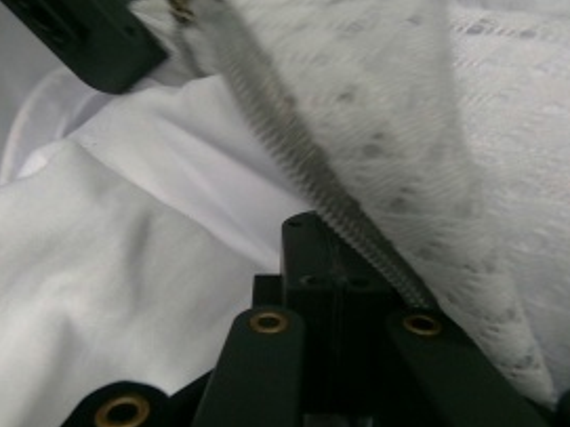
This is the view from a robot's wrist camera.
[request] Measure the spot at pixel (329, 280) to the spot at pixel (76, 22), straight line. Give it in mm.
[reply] 92 mm
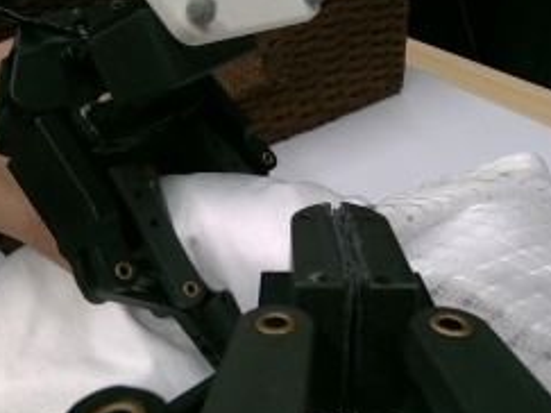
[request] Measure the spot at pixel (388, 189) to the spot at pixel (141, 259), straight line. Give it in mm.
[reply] 244 mm
